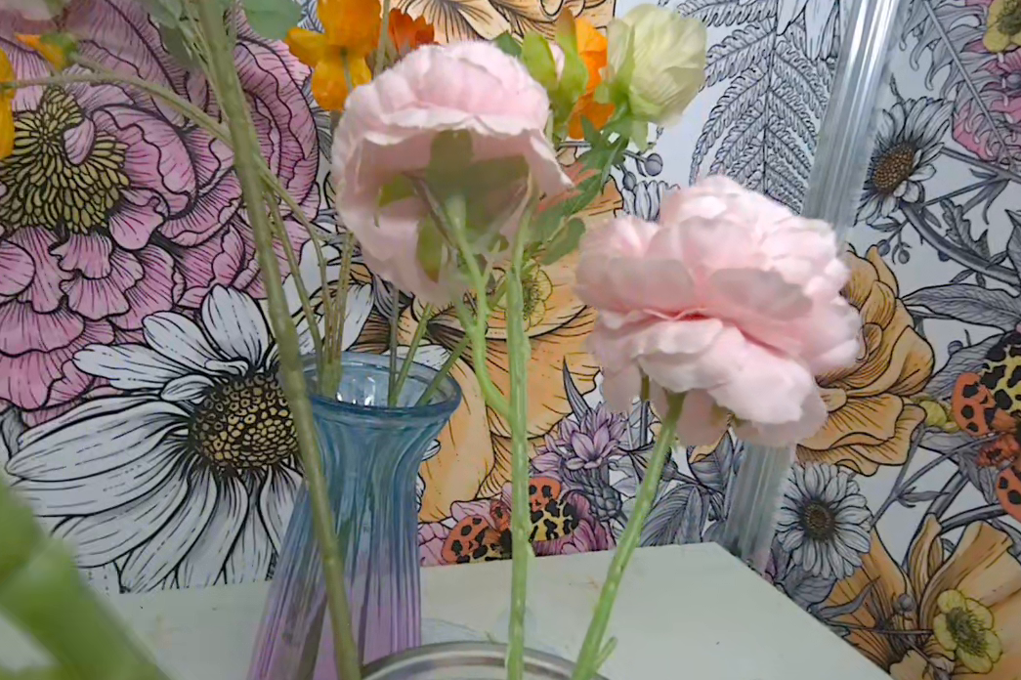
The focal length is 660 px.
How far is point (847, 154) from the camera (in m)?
0.713
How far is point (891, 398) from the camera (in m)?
0.671
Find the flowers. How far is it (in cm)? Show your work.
Location: (710, 308)
Edges: (594, 351), (841, 289)
Size in the image = √((841 - 594)² + (351 - 289)²) = 255 px
True size ≈ 6.3 cm
Depth = focal length × true size / size in the image = 660 × 6.3 / 255 = 16.3 cm
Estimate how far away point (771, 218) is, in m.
0.171
